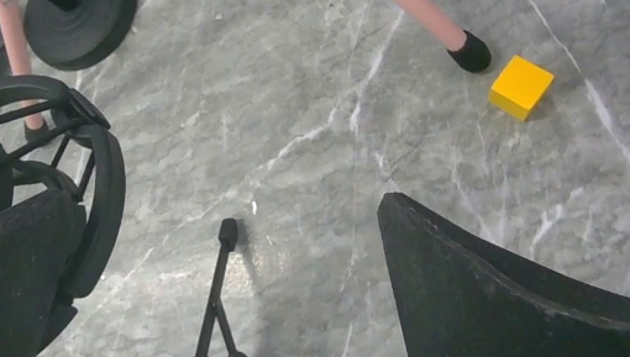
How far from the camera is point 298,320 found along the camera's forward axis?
35.6cm

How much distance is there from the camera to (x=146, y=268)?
387 mm

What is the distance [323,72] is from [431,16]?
0.093 metres

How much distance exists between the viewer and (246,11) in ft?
1.327

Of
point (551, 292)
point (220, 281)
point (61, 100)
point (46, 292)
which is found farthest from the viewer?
point (220, 281)

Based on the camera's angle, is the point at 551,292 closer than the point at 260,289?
Yes

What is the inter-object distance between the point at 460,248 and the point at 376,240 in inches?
9.99

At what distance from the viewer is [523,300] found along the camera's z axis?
7.8 centimetres

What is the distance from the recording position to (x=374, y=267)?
0.351 meters

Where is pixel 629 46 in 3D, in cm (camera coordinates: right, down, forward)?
(18.7, -8.0, 34.0)

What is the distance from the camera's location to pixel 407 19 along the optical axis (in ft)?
1.228

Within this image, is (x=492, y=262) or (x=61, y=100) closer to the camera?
(x=492, y=262)

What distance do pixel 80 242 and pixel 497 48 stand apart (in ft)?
0.975

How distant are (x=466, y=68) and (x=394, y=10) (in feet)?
0.220

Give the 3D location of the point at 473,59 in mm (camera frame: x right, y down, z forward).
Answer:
(98, -74, 344)

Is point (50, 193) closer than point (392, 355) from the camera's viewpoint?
Yes

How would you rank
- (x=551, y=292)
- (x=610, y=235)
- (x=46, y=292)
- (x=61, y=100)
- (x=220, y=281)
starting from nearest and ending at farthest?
(x=551, y=292) → (x=46, y=292) → (x=61, y=100) → (x=610, y=235) → (x=220, y=281)

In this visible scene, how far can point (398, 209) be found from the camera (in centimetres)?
13.4

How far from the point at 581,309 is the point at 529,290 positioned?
1.1 centimetres

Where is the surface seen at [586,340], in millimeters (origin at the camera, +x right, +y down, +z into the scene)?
(29, 18, 65)

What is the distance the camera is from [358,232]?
35.7cm

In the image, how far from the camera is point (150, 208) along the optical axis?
15.52 inches

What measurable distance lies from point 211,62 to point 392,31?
0.137 meters
